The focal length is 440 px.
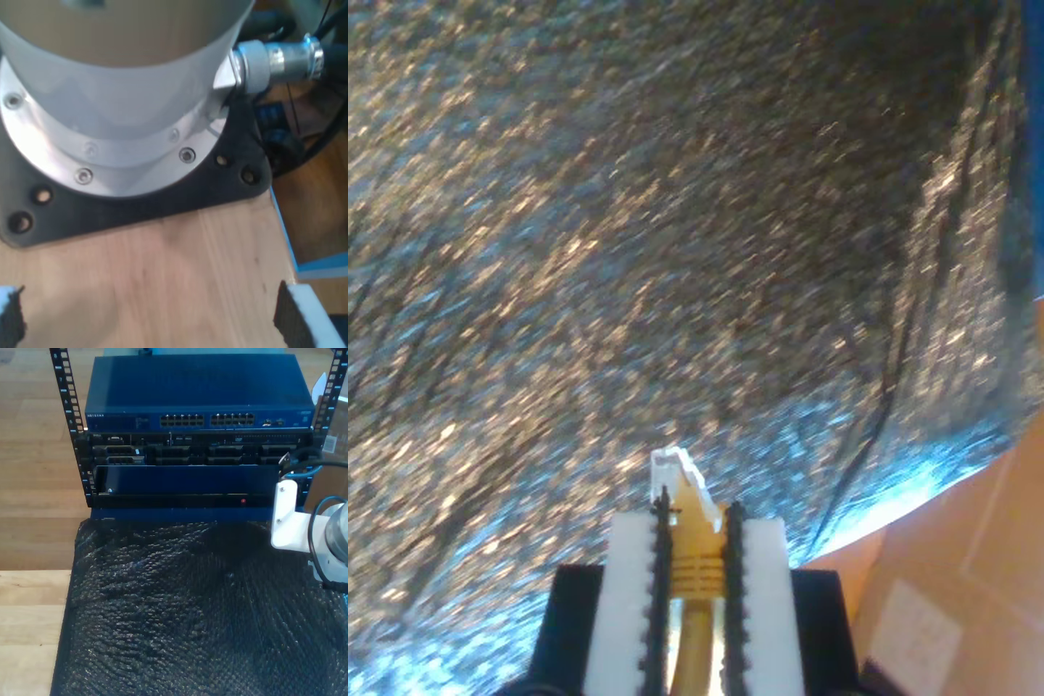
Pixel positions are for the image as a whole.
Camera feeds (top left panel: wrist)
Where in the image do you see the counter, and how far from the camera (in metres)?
(146, 268), 0.229 metres

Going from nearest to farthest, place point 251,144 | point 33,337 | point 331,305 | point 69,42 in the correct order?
point 69,42
point 33,337
point 251,144
point 331,305

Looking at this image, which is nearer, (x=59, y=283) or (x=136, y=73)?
(x=136, y=73)

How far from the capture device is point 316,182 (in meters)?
1.132

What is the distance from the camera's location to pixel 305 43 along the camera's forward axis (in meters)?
0.225

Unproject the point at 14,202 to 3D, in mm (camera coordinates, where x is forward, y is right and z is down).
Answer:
(225, -82, 15)

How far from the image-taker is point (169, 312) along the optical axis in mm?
225

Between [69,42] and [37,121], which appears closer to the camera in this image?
[69,42]

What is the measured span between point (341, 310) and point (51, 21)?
1.059m

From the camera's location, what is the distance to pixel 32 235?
0.728ft

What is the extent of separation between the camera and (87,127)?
0.182m

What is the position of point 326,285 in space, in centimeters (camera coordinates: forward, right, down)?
(103.3, 34.8, 25.6)

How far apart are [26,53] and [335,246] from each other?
1.087m

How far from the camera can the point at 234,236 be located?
0.786 feet

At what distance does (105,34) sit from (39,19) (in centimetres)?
1.7

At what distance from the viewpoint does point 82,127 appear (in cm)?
18.3

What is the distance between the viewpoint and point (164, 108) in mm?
173

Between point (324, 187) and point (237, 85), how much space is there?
3.247 feet
